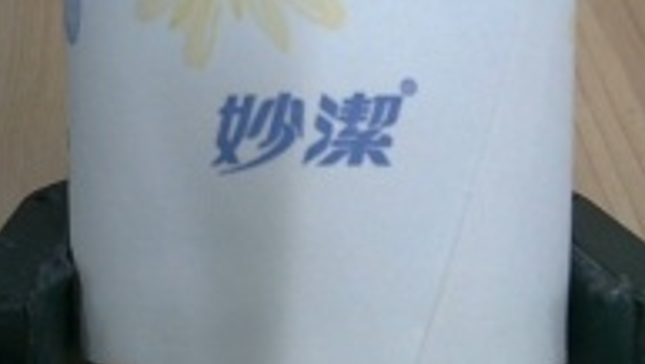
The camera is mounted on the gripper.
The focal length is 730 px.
The distance separating the surface at column 342, row 138 and the surface at column 606, row 168 is roughly 17.0 cm.
The surface at column 539, row 161 lies at roughly 6.7 cm from the camera.
Seen from the camera, of the surface at column 349, row 282 and the surface at column 606, row 168 the further one is the surface at column 606, row 168.
